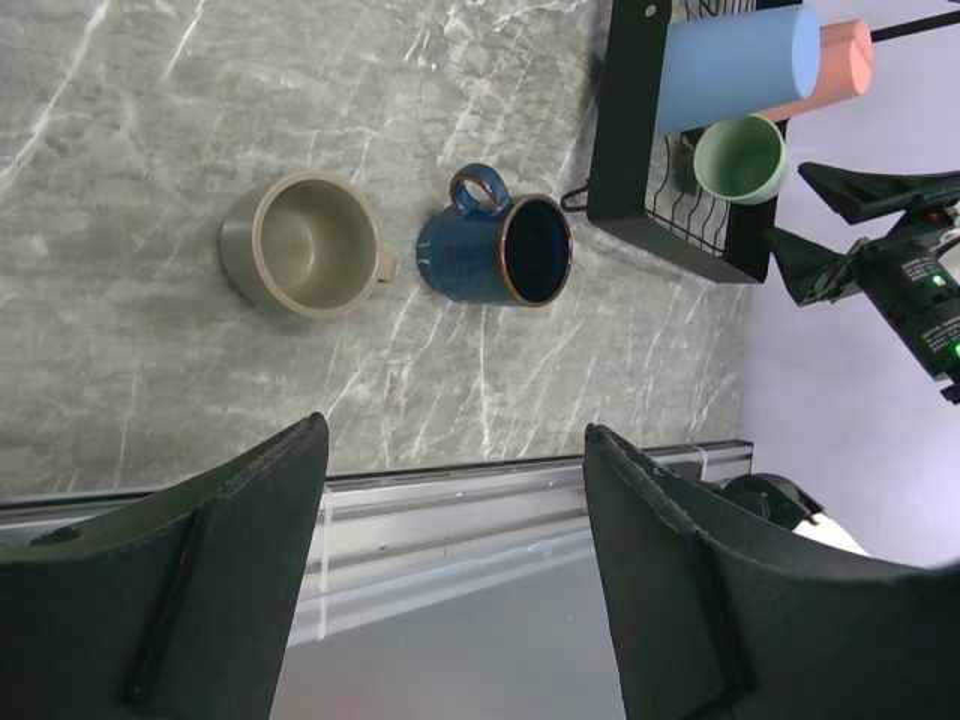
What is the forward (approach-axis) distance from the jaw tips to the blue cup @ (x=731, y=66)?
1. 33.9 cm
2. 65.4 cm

1.

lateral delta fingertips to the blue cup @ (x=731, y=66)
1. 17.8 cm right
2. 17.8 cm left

1.

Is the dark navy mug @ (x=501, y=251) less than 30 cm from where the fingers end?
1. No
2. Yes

2.

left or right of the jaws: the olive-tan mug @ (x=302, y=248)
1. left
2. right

1.

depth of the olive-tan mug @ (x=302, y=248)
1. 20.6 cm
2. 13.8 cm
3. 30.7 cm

3.

